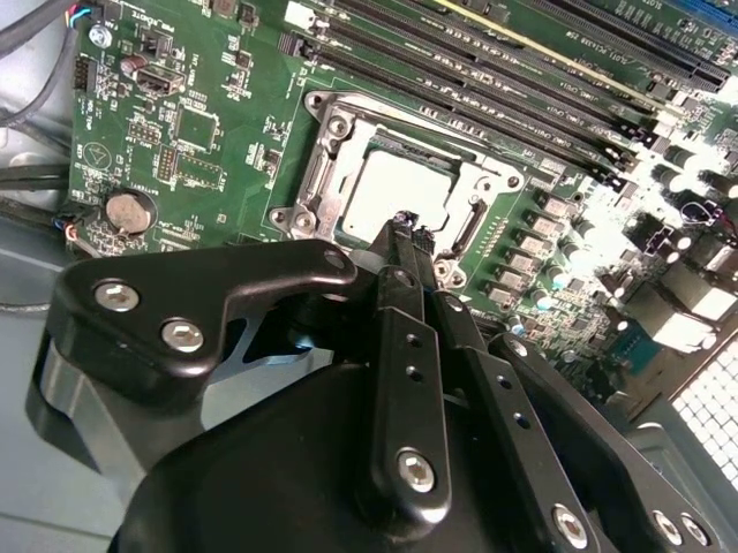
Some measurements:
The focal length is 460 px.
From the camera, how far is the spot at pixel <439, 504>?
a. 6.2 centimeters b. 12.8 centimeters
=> a.
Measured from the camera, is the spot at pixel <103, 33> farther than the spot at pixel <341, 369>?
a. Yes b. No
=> a.
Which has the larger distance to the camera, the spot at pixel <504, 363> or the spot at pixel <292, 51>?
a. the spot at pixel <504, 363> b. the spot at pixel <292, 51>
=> b.
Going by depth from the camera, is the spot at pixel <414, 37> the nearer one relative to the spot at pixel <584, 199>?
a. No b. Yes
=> b.
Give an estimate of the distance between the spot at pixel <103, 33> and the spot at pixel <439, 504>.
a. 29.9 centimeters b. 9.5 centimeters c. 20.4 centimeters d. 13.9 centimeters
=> c.
